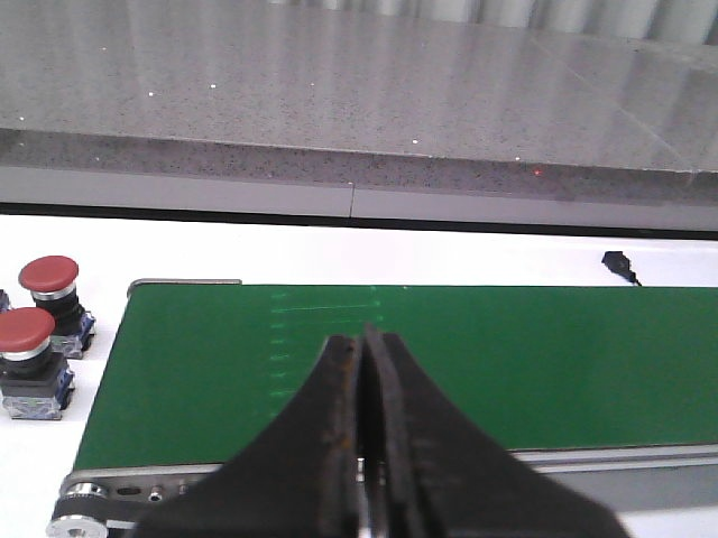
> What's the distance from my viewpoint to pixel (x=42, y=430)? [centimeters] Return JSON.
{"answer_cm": 37.3}
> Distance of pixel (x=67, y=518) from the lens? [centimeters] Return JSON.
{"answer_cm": 26.0}
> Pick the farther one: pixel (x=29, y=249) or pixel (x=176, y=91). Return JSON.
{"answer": "pixel (x=176, y=91)"}
